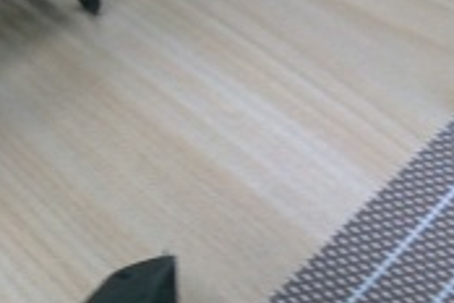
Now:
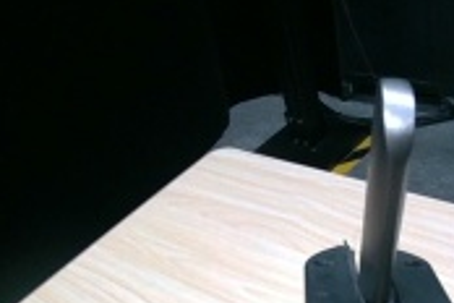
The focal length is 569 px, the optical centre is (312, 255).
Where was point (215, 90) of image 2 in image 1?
out of view
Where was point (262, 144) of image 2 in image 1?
out of view
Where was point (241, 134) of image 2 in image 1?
out of view
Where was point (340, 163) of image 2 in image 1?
out of view
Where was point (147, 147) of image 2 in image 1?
out of view
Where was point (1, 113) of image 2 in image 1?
out of view
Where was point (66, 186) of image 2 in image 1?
out of view
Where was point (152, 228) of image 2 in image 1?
out of view
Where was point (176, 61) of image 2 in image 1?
out of view
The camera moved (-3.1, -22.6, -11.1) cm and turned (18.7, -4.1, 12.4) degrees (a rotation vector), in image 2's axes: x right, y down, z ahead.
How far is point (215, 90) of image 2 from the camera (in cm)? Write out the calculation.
Same point in image 1: out of view, so can't triangulate
Depth by eye ≈ 148.6 cm
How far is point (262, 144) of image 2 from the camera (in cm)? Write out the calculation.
Same point in image 1: out of view, so can't triangulate
Depth by eye ≈ 179.4 cm
